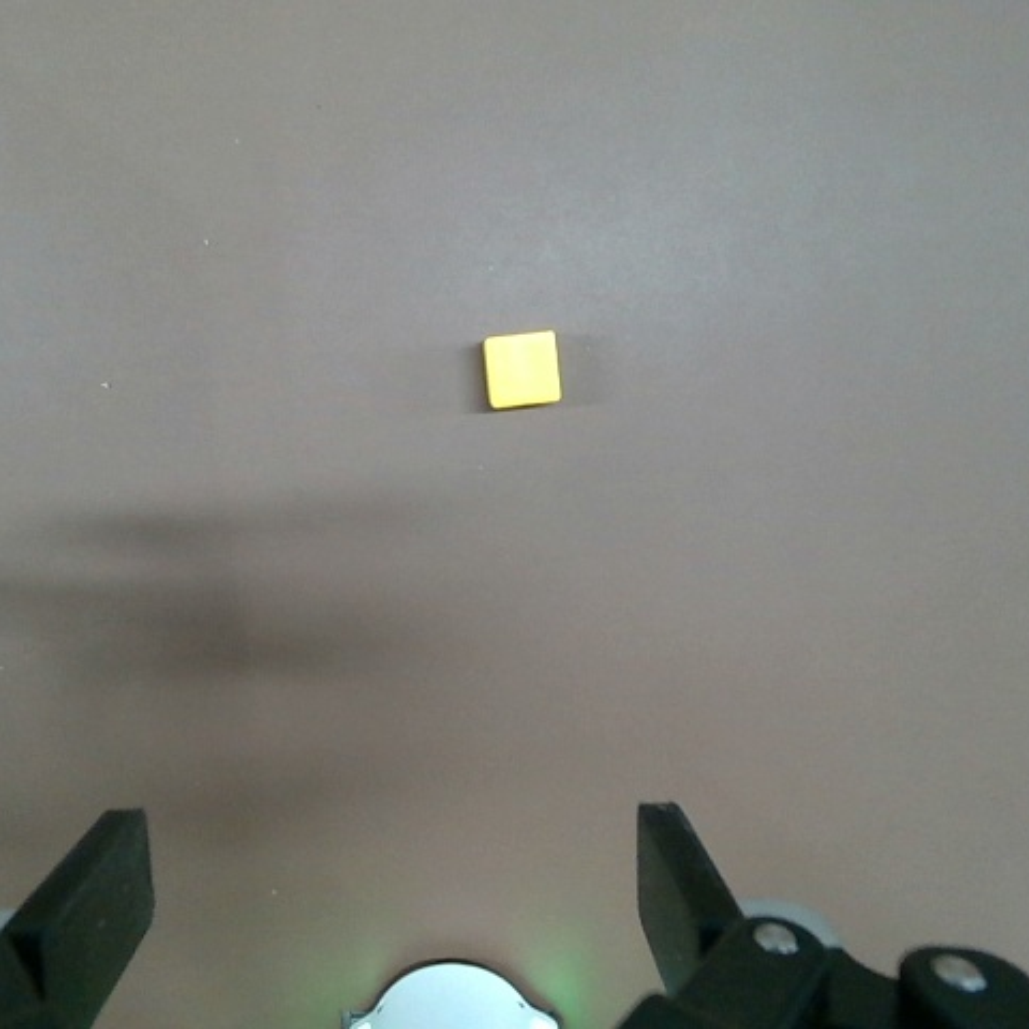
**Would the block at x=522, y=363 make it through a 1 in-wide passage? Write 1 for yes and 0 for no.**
0

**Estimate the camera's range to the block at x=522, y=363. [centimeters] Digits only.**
59.8

